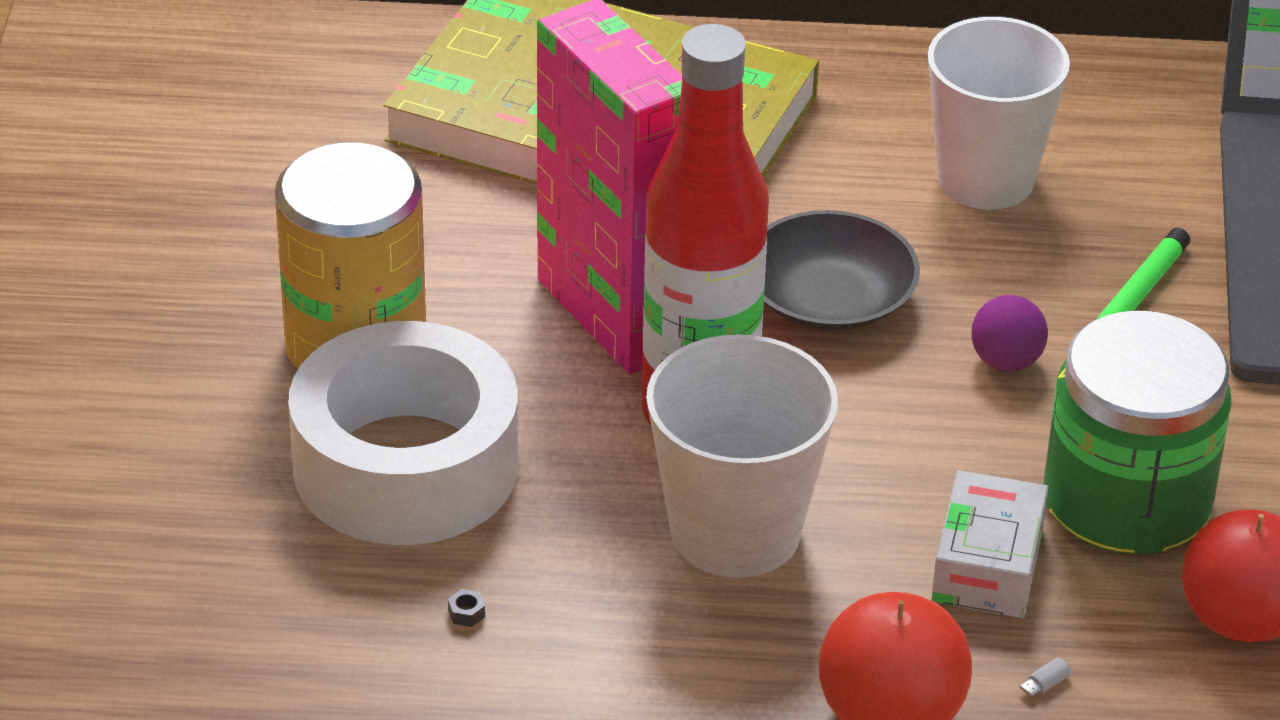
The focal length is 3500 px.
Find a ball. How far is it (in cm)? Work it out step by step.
Location: (1009, 333)
Edge pixels: (971, 333), (1047, 333)
Size in pixels = 1047 − 971 = 76 px
True size ≈ 3.9 cm
Depth = focal length × true size / size in pixels = 3500 × 3.9 / 76 = 179.6 cm
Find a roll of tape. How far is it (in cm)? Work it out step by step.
Location: (411, 477)
Edge pixels: (290, 433), (517, 433)
Size in pixels = 517 − 290 = 227 px
True size ≈ 11.1 cm
Depth = focal length × true size / size in pixels = 3500 × 11.1 / 227 = 171.1 cm
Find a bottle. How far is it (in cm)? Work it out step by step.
Location: (705, 211)
Edge pixels: (646, 223), (767, 227)
Size in pixels = √((767 − 646)² + (227 − 223)²) = 121 px
True size ≈ 5.9 cm
Depth = focal length × true size / size in pixels = 3500 × 5.9 / 121 = 170.7 cm
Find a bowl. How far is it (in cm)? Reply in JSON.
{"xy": [837, 269], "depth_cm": 188.1}
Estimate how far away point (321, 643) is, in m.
1.673
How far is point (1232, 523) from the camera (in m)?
1.663
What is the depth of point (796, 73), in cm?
197.6
